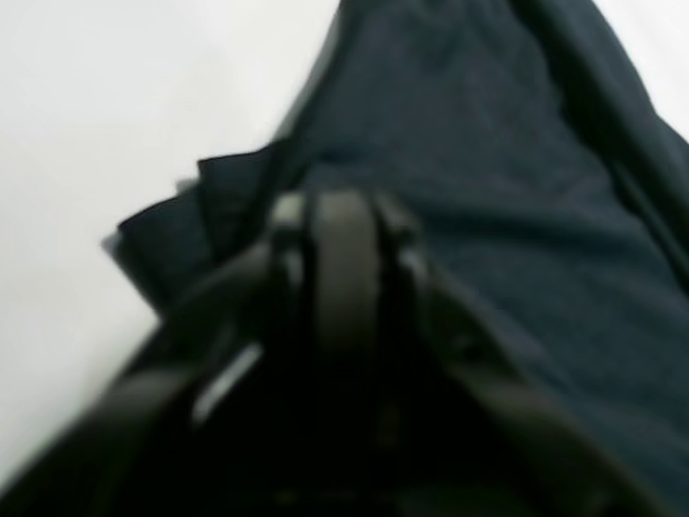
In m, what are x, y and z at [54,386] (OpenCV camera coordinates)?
(-0.072, 0.032, 0.173)

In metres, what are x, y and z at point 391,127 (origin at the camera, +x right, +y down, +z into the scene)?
(0.016, -0.045, 0.250)

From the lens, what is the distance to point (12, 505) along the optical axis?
61 mm

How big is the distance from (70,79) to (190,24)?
48mm

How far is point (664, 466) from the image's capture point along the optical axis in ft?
0.784

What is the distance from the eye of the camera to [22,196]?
0.622ft

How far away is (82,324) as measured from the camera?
0.182m

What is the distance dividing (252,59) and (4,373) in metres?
0.131

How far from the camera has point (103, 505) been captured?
0.197ft

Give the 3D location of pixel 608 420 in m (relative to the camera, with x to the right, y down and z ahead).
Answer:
(0.087, 0.054, 0.237)

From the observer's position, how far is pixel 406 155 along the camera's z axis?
0.248m

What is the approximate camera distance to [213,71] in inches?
9.23

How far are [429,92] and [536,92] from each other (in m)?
0.053

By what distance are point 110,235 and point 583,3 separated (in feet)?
0.744

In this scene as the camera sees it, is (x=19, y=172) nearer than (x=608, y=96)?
Yes

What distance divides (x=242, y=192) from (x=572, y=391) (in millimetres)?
127

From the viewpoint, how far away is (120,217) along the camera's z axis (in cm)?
19.9

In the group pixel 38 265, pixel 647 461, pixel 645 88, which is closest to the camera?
pixel 38 265

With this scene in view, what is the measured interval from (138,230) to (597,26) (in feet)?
0.704

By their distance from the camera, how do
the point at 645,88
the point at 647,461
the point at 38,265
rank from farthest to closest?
the point at 645,88
the point at 647,461
the point at 38,265

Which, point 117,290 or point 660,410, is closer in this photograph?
point 117,290

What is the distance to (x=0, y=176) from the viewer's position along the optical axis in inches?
7.45

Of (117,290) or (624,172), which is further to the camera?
(624,172)
